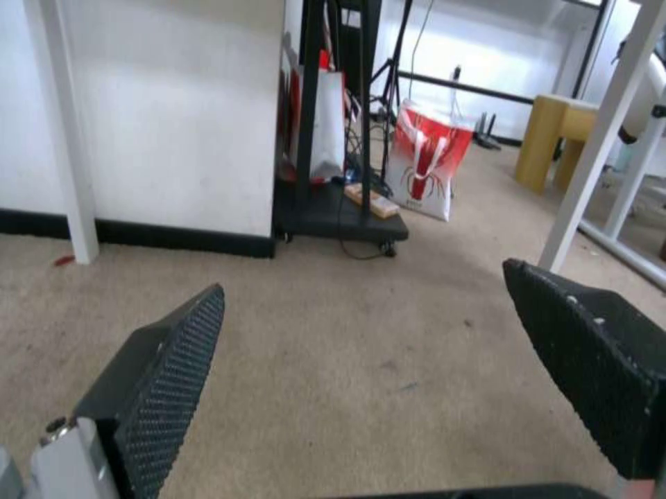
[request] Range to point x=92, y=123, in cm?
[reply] 74.9 centimetres.
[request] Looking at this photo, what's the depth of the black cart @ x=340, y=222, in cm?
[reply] 98.8 centimetres.
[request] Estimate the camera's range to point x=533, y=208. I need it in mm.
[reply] 1706 millimetres.
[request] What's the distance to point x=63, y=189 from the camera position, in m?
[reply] 0.710 metres.
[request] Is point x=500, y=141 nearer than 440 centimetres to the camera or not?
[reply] Yep.
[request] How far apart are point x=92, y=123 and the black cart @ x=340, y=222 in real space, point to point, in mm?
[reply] 630 millimetres.
